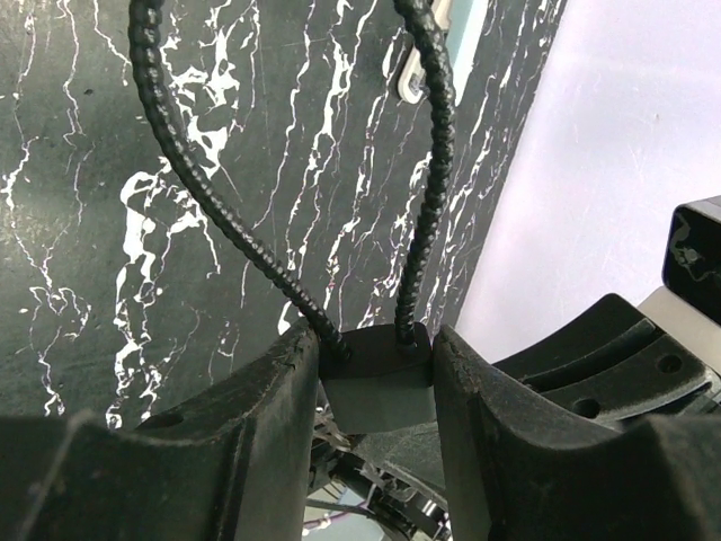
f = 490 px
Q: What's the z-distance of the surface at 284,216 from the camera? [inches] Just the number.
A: 14.3
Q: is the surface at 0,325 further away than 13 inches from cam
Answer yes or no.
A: No.
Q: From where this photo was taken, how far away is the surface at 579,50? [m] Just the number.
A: 0.661
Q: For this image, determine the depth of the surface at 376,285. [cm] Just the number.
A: 50.6
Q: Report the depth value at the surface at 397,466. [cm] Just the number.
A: 16.8
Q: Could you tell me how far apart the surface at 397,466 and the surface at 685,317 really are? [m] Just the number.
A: 0.130
